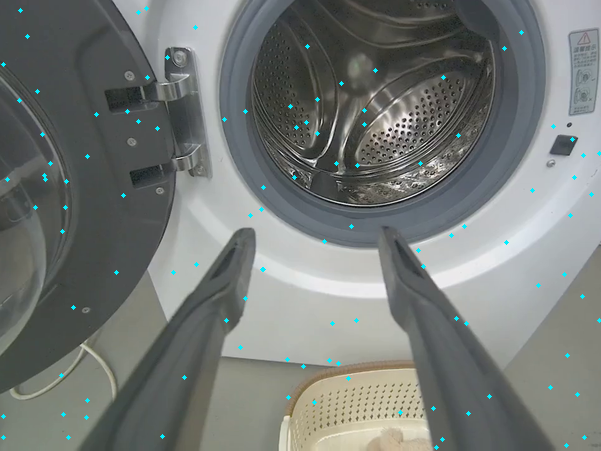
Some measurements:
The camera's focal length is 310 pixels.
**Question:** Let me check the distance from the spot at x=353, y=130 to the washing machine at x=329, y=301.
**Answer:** 0.415 m

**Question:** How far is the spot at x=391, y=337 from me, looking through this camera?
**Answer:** 0.499 m

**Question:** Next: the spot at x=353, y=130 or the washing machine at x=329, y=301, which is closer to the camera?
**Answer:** The washing machine at x=329, y=301

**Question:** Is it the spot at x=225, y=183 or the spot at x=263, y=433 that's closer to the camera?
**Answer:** The spot at x=225, y=183

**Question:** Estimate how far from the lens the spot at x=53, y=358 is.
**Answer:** 0.348 m

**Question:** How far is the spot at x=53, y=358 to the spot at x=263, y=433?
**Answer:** 0.334 m

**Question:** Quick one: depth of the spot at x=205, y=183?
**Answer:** 0.392 m

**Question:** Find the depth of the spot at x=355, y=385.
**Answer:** 0.462 m

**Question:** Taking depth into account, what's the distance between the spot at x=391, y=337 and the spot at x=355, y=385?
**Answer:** 0.095 m

